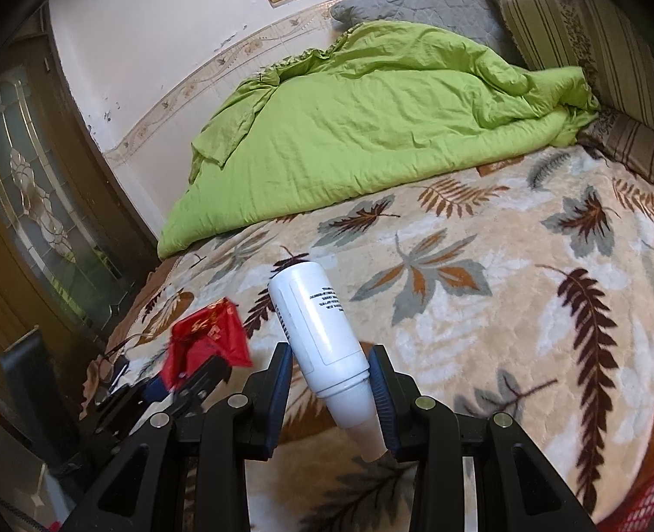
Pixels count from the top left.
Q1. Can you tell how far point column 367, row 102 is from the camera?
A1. 551 mm

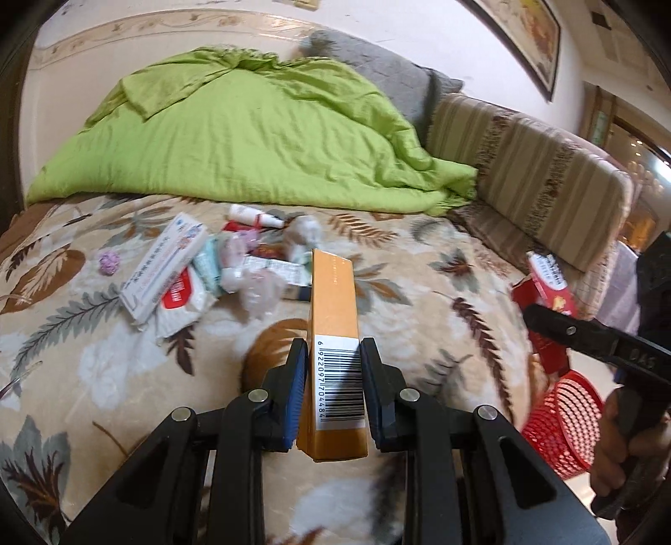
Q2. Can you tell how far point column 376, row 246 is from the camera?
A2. 483 mm

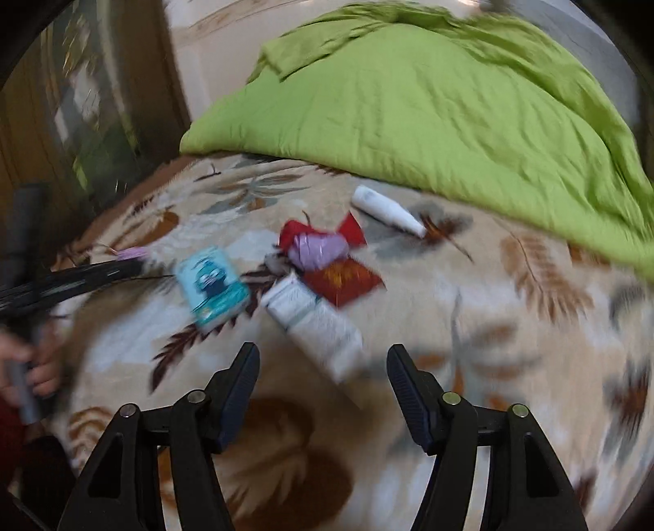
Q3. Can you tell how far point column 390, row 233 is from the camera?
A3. 280 mm

